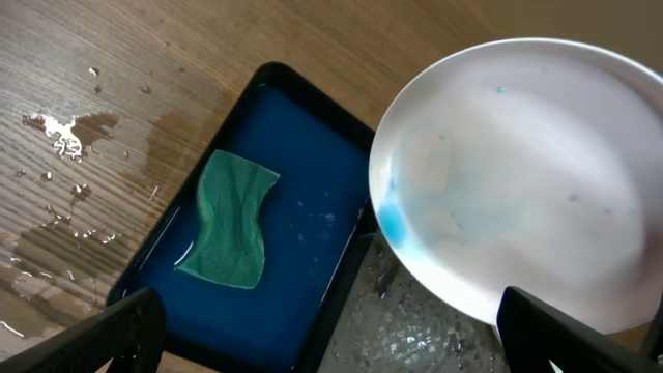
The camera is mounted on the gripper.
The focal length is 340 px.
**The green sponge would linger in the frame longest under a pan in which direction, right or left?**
left

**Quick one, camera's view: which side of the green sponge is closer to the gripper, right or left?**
right

